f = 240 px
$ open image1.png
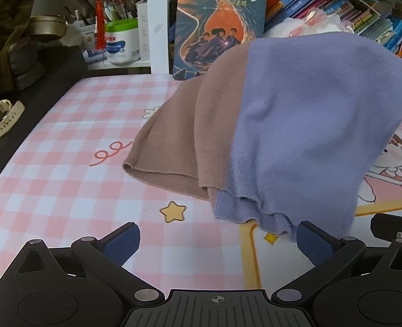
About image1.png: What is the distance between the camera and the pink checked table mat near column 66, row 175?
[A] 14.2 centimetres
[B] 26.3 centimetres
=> B
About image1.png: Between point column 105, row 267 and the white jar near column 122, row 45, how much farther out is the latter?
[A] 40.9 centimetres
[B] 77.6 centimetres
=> A
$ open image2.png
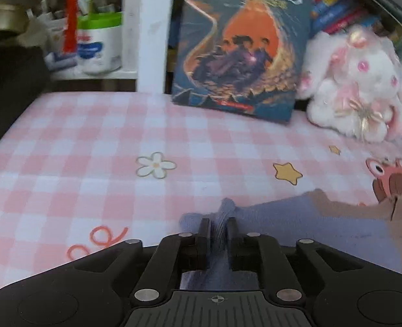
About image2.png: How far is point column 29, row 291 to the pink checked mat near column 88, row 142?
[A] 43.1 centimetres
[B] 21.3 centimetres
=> B
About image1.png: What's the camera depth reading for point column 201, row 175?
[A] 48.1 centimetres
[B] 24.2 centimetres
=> B
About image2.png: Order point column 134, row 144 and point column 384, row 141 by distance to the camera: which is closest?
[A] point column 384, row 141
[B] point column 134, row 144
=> B
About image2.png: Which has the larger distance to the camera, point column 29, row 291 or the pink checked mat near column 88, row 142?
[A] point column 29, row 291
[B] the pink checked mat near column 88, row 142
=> B
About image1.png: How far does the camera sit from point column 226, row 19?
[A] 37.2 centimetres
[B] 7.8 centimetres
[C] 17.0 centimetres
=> A
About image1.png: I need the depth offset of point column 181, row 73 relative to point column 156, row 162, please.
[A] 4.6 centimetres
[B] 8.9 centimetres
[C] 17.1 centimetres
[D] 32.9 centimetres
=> C
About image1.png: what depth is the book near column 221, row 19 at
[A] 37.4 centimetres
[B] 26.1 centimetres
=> A
